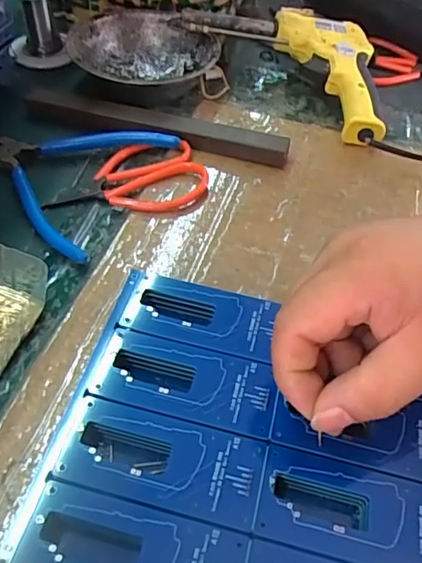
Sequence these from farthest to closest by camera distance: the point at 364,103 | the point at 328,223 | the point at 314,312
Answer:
1. the point at 364,103
2. the point at 328,223
3. the point at 314,312

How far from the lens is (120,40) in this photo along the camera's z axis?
0.481 meters

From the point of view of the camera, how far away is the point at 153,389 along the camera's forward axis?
10.25 inches

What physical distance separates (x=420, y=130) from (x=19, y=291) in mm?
352

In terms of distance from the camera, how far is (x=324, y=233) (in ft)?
1.184

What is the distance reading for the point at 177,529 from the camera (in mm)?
221

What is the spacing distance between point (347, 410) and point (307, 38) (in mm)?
365

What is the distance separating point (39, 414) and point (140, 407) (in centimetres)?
5.5

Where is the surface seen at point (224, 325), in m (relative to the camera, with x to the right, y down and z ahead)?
(0.008, 0.024, 0.286)

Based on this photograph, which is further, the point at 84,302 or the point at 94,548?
the point at 84,302

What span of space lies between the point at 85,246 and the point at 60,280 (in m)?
0.031

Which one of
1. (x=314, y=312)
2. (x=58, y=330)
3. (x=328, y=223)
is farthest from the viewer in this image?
(x=328, y=223)

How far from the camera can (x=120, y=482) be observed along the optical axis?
0.232m

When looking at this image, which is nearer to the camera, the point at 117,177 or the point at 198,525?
the point at 198,525

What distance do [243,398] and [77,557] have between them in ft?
0.326

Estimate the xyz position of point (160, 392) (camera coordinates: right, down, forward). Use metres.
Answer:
(-0.025, 0.055, 0.260)

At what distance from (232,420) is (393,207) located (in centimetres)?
21.8

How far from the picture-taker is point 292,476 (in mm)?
238

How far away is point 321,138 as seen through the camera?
0.429 metres

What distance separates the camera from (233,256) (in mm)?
342

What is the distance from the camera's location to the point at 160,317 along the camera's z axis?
11.31 inches

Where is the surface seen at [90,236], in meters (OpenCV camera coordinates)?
(-0.081, -0.030, 0.352)

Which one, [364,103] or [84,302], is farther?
[364,103]
